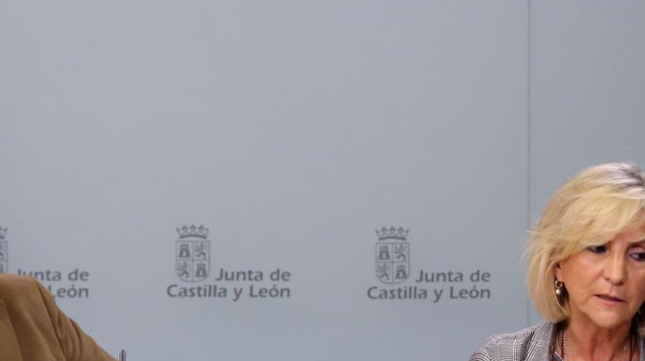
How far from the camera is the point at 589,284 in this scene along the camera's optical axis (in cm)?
571

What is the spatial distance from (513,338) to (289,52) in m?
3.00

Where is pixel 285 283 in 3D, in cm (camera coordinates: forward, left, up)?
(864, 13, -35)

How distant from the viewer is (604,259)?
5692 millimetres

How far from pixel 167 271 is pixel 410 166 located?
0.93m

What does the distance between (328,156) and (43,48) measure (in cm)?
105

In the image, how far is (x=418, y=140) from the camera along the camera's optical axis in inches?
344

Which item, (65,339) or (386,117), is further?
(386,117)

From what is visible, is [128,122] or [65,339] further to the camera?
[128,122]

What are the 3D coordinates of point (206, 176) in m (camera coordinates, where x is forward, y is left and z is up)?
(8.64, 0.40, 0.01)

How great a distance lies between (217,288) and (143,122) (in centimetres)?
62

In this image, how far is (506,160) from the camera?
28.9 feet

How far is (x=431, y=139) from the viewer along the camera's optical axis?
8755 millimetres

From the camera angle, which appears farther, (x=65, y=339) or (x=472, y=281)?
(x=472, y=281)

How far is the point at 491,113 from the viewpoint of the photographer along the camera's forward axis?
8.78 meters

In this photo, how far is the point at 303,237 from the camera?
869cm

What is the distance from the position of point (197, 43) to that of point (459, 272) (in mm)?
1206

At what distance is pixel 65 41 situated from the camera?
8614 mm

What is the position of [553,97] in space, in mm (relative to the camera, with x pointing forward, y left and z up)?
(8822, -808, 290)

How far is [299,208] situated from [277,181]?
12cm

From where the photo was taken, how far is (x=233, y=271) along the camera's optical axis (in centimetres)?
862
